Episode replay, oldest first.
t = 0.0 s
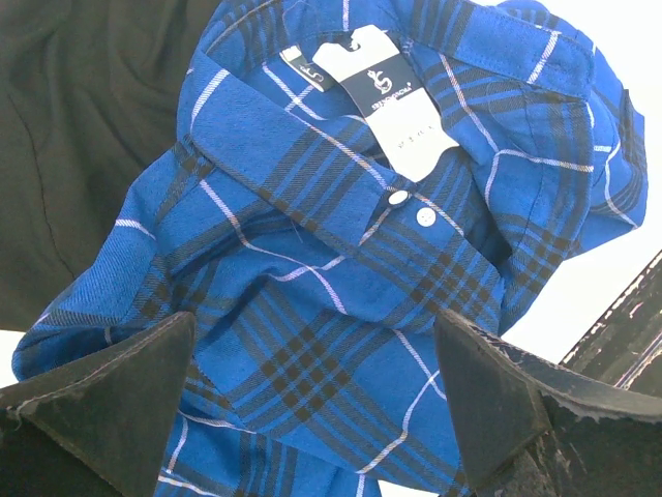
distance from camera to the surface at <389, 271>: 24 cm
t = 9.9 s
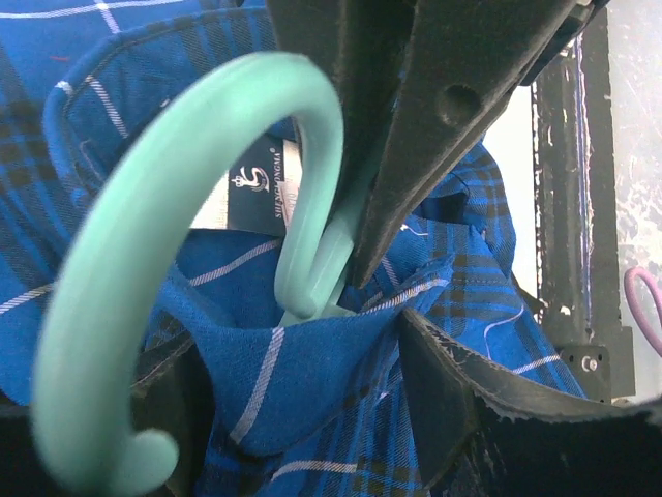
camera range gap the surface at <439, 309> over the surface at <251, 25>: 4 cm
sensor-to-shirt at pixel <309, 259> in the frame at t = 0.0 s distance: 23 cm
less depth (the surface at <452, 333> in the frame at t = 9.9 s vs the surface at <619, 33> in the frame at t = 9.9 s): the surface at <452, 333> in the frame at t = 9.9 s
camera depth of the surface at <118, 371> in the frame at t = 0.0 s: 9 cm
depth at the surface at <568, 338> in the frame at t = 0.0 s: 37 cm
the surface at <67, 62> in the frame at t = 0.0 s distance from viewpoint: 25 cm
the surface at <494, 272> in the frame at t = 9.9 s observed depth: 21 cm
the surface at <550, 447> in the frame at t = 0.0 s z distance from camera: 7 cm
